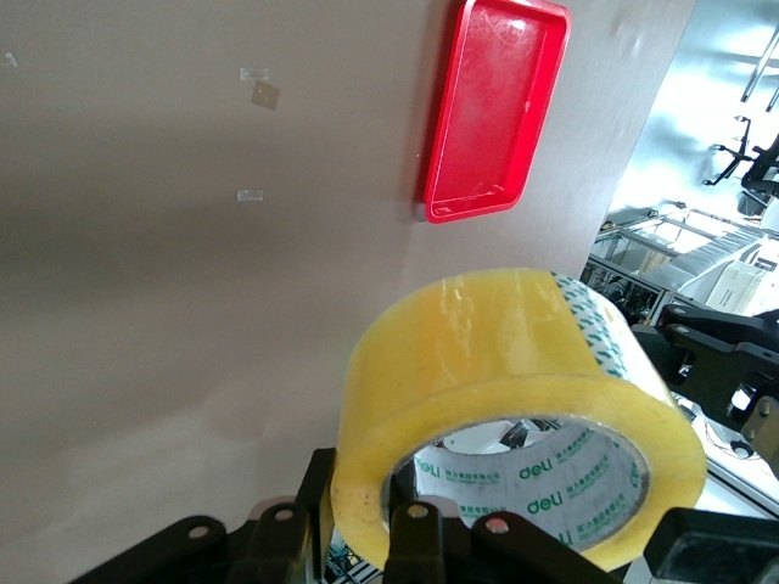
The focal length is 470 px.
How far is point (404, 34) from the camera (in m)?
0.59
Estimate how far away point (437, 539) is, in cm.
10.5
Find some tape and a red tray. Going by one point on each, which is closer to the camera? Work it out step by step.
Tape: at (515, 346), depth ≈ 11.8 cm
Red tray: at (509, 43), depth ≈ 71.8 cm
Depths: 11.8 < 71.8
Answer: tape
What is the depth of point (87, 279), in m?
0.47
